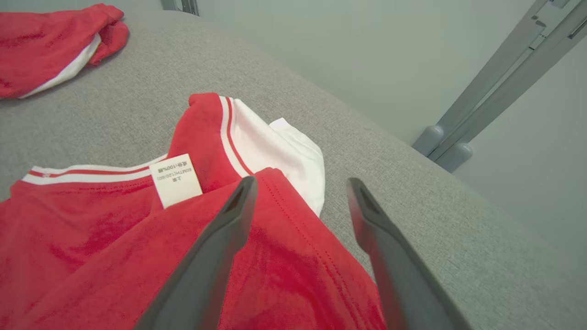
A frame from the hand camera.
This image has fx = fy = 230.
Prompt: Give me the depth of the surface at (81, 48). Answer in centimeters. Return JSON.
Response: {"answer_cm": 24.9}

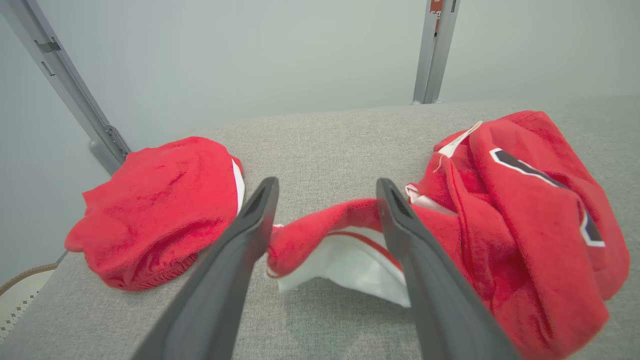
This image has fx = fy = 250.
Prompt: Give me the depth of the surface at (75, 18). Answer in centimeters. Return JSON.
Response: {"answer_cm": 56.5}

